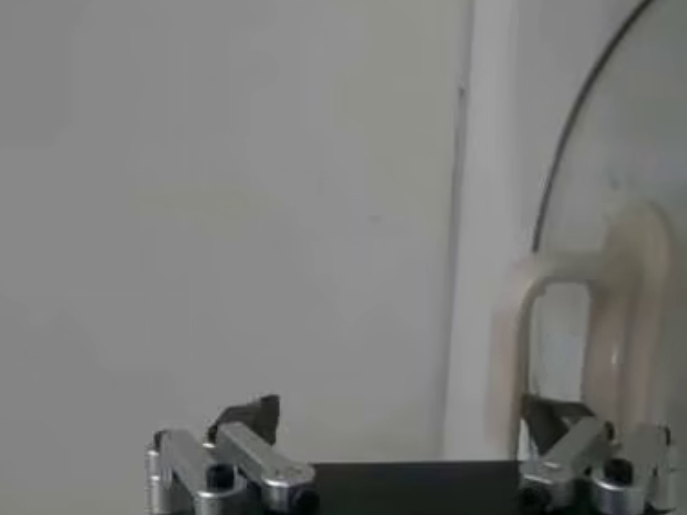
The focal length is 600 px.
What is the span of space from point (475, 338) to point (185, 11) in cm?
34.1

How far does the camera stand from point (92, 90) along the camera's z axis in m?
0.490

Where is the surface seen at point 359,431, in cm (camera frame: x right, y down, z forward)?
(1.5, 16.1, 55.4)

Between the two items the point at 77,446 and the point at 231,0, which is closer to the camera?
the point at 231,0

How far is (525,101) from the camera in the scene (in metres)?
0.357

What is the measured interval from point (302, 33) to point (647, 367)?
1.262 ft

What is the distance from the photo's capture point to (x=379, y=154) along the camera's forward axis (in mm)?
506

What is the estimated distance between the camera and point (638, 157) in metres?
0.227

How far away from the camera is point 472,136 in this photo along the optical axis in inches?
18.55

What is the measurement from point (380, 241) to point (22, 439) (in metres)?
0.368

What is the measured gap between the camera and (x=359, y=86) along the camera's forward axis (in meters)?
0.496

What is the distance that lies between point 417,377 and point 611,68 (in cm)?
35.4

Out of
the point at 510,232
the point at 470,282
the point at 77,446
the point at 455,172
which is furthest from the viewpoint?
the point at 77,446

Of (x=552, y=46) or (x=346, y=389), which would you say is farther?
(x=346, y=389)

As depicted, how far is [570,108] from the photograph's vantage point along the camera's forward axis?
0.278 m

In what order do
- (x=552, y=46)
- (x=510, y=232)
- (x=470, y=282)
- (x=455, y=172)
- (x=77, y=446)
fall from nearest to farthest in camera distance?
(x=552, y=46)
(x=510, y=232)
(x=470, y=282)
(x=455, y=172)
(x=77, y=446)

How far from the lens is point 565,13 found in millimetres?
304

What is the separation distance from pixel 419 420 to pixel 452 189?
0.215 metres

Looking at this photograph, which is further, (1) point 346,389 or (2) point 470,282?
(1) point 346,389

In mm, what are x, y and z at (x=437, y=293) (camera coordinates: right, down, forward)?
(84, 32, 530)

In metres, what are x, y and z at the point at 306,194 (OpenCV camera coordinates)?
(-0.031, -0.053, 0.511)

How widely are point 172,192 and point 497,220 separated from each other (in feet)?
0.885

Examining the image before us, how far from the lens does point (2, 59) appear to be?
18.99 inches
